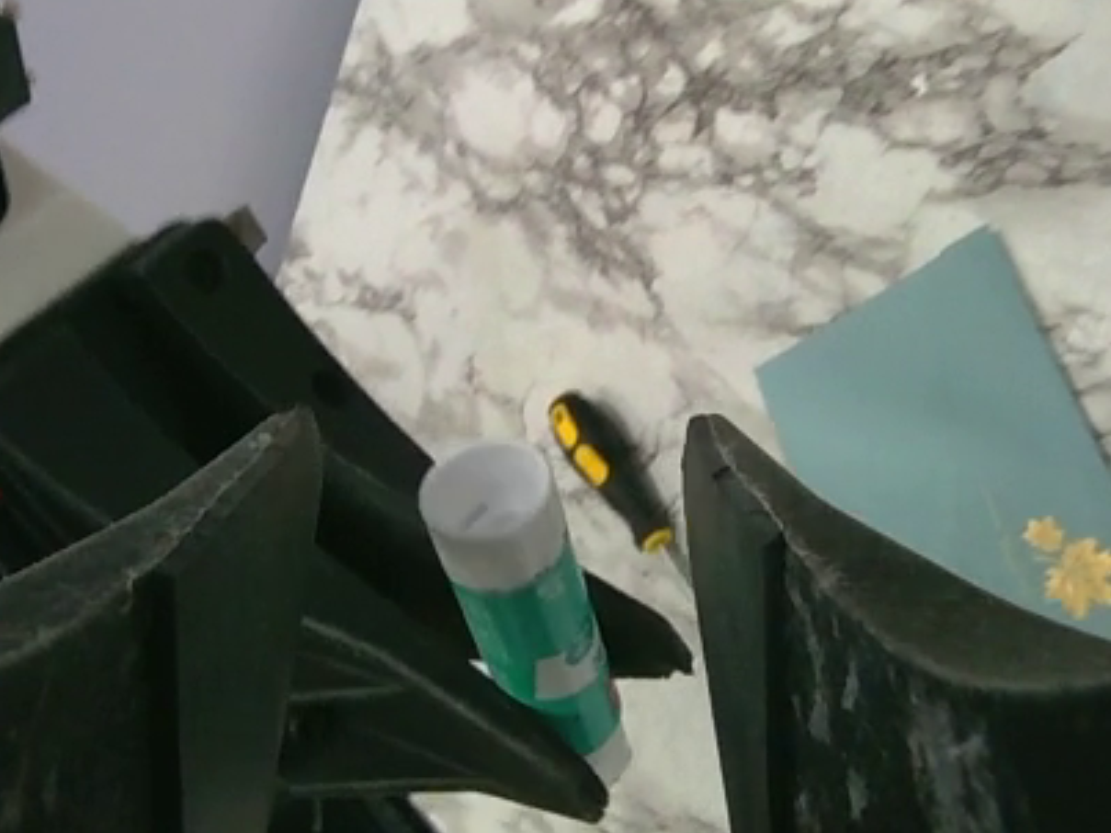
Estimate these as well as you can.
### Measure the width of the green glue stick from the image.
0.8in.

